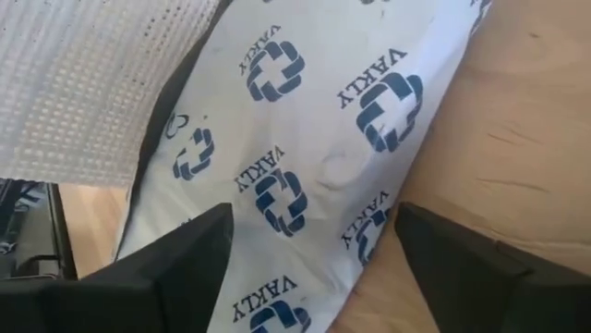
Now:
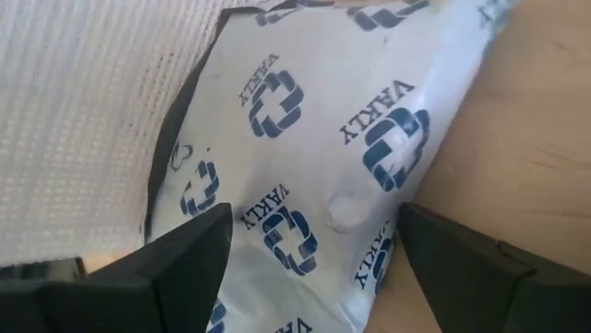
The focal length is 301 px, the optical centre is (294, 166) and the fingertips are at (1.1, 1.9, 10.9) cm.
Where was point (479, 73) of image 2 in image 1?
[468, 49]
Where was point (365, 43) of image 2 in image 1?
[363, 14]
